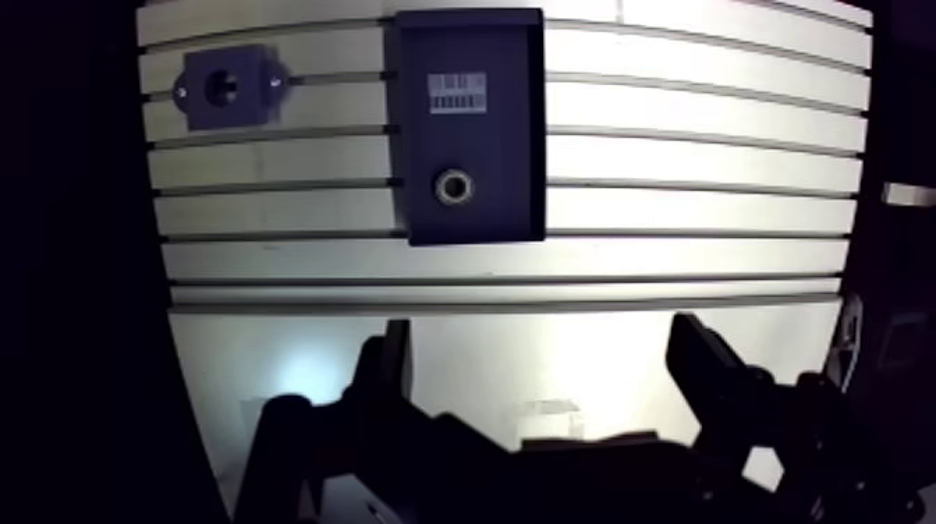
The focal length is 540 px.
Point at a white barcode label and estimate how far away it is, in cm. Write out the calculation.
Location: (458, 92)
Edge pixels: (428, 92), (486, 92)
Size in the image = 486 - 428 = 58 px
True size ≈ 5.2 cm
Depth = focal length × true size / size in the image = 540 × 5.2 / 58 = 48.4 cm
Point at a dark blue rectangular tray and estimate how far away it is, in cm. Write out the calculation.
Location: (488, 155)
Edge pixels: (387, 128), (544, 125)
Size in the image = √((544 - 387)² + (128 - 125)²) = 157 px
True size ≈ 14.4 cm
Depth = focal length × true size / size in the image = 540 × 14.4 / 157 = 49.5 cm
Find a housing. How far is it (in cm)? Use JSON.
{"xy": [243, 105], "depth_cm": 44.1}
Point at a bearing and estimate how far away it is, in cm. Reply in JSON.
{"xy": [454, 186], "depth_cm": 48.8}
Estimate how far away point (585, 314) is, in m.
0.535
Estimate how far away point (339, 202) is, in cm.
50.2
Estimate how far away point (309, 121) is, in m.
0.472
